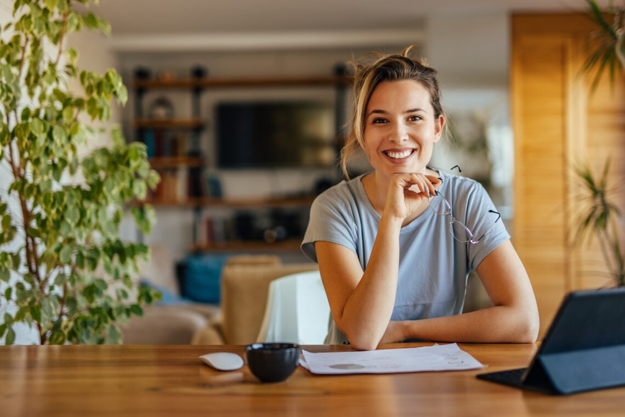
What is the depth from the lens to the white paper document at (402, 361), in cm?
108.1
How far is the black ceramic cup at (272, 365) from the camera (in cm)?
94.9
